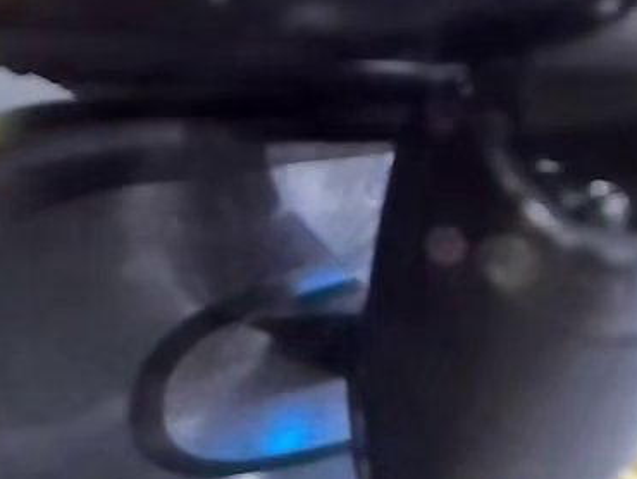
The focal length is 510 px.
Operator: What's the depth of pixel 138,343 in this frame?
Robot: 7.8 cm
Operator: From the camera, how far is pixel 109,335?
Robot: 7.6 cm
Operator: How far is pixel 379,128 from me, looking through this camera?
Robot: 7.4 cm
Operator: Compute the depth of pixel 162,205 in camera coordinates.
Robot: 7.1 cm
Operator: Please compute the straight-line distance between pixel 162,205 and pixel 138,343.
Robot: 2.3 cm
